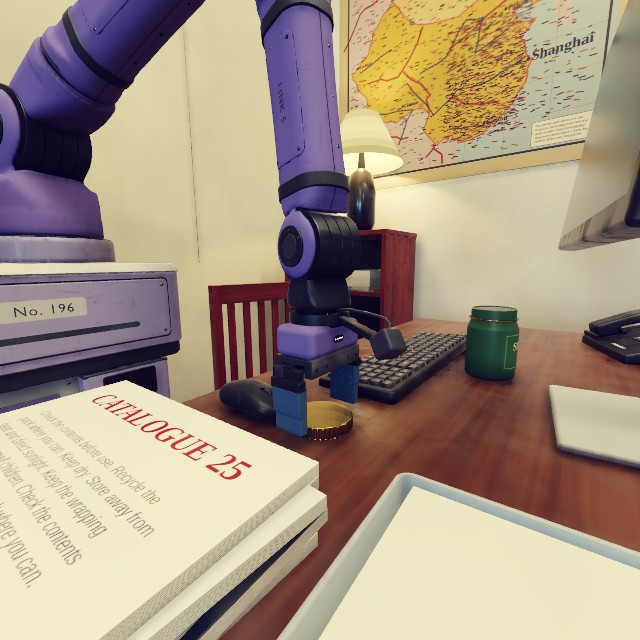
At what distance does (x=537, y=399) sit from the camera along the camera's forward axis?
1.598 feet

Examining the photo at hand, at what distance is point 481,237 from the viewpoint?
1.461m

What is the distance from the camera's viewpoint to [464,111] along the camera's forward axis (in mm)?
1426

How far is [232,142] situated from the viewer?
1.720 metres

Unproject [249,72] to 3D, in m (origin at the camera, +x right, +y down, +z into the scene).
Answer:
(-0.369, -1.296, 1.761)

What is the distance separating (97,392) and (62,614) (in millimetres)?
284

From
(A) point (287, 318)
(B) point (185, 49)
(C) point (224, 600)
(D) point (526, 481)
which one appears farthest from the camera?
(B) point (185, 49)

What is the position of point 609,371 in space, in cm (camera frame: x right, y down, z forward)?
(52.3, 9.3, 60.7)

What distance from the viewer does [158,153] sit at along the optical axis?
143.2 centimetres

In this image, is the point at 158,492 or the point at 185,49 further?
the point at 185,49

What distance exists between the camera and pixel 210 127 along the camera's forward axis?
1.614m

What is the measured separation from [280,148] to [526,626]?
40.1 cm

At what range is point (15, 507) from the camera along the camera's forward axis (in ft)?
0.661

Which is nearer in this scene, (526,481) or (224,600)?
(224,600)

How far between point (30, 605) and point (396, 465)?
0.902 ft

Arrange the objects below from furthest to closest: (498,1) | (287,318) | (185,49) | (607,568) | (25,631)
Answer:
1. (185,49)
2. (498,1)
3. (287,318)
4. (607,568)
5. (25,631)

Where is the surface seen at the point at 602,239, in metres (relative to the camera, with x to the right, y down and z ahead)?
(0.240, -0.068, 0.285)

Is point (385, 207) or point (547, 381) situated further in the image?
point (385, 207)

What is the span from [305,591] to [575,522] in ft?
0.695

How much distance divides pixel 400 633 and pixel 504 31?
1.840m

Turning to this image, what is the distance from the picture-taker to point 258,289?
44.26 inches

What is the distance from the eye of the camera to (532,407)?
0.461 meters

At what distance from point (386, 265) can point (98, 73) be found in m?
1.107
